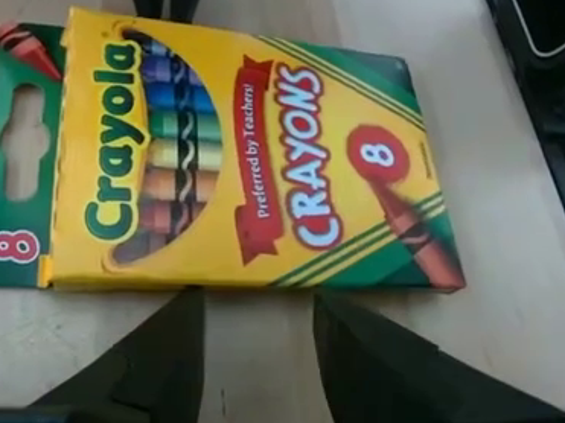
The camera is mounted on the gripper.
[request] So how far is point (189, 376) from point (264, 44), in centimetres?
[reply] 8.9 centimetres
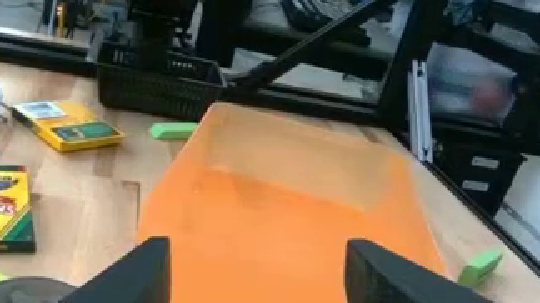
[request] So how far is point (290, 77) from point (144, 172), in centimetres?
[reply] 43.8 centimetres
